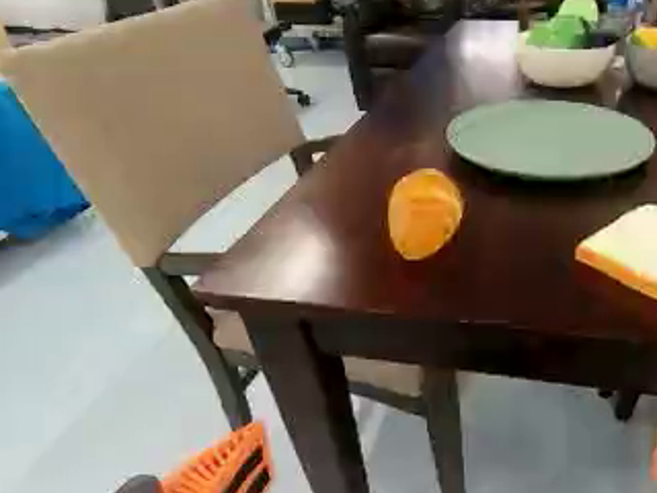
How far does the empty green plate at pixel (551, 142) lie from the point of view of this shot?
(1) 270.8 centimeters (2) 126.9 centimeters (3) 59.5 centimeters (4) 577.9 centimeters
(3) 59.5 centimeters
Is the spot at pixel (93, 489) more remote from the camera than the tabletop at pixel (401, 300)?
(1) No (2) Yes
(2) Yes
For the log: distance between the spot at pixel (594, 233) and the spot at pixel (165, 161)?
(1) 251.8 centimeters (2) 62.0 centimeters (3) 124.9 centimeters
(2) 62.0 centimeters
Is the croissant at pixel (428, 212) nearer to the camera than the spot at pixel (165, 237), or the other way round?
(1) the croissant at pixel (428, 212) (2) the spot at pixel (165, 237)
(1) the croissant at pixel (428, 212)
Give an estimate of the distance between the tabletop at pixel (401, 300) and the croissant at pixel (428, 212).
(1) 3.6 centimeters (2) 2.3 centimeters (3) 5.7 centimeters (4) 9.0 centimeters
(4) 9.0 centimeters
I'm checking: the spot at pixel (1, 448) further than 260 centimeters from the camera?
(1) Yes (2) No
(2) No
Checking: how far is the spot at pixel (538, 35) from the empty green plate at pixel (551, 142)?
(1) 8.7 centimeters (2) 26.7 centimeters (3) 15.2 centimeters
(2) 26.7 centimeters
